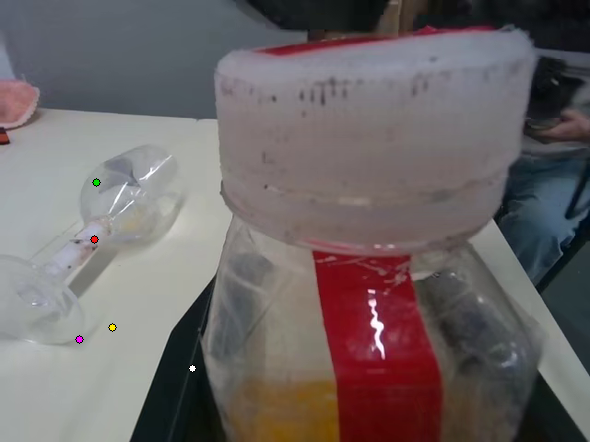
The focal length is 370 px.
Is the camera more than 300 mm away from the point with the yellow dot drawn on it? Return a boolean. false
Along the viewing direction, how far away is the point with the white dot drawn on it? 63 mm
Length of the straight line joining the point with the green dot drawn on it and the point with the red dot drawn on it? 54 mm
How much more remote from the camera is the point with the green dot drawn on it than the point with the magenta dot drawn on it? 59 mm
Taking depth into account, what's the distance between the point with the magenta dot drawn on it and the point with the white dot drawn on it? 204 mm
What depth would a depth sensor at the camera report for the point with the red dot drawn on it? 254 mm
